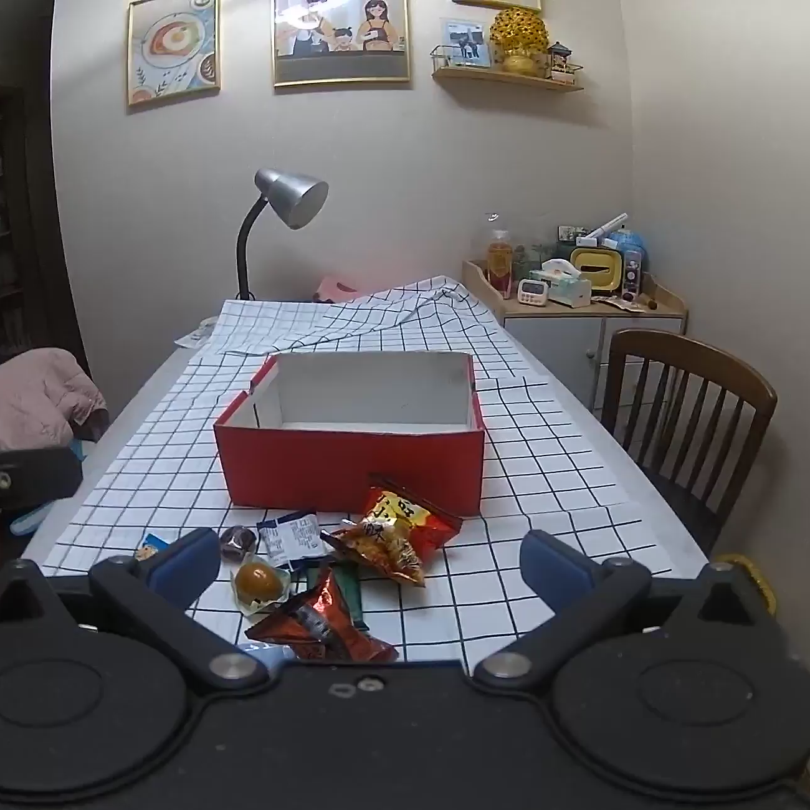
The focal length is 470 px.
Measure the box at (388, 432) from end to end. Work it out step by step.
True size ≈ 27.7 cm
Opposite edges: (214, 429), (484, 434)
Size in pixels = √((484 − 214)² + (434 − 429)²) = 270 px
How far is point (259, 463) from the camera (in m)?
0.488
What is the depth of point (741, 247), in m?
0.829
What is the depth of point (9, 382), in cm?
98.9
